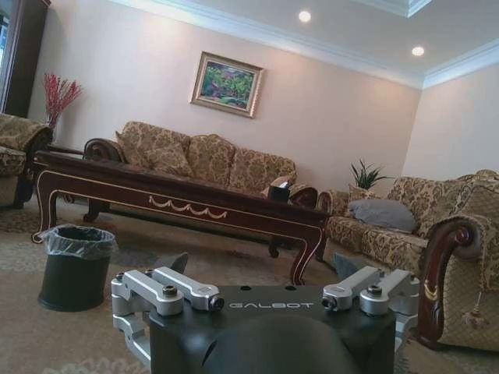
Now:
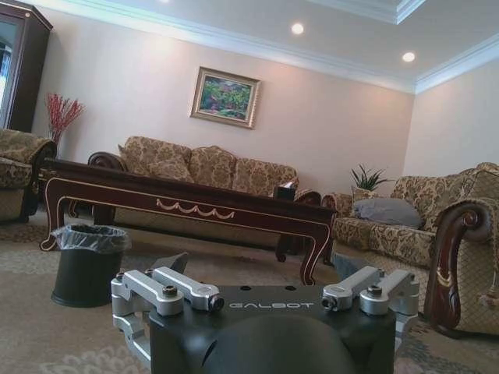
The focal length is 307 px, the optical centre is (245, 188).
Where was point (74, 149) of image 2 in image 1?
[72, 131]
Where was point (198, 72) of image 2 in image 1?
[200, 57]
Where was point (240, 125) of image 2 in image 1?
[241, 114]
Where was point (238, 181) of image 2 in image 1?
[236, 172]
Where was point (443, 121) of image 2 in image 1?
[447, 120]
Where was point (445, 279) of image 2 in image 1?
[431, 292]
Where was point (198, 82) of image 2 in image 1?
[200, 67]
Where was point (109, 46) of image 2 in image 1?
[109, 25]
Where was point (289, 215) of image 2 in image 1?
[282, 217]
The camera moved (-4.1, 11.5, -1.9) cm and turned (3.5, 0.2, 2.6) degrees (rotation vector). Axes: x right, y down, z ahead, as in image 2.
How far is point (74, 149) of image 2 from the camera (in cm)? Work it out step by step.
Same point in image 1: (72, 131)
Lens distortion: small
Without the rotation = (72, 131) rotated by (-3.5, -0.2, -2.6) degrees = (70, 158)
Disparity in y = 158 - 149 = 9 px, too small to triangulate
Depth ≈ 364.8 cm
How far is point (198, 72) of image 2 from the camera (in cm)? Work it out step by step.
Same point in image 1: (200, 57)
Lens distortion: small
Without the rotation = (200, 57) rotated by (-3.5, -0.2, -2.6) degrees = (195, 81)
Disparity in y = 81 - 72 = 9 px, too small to triangulate
Depth ≈ 383.1 cm
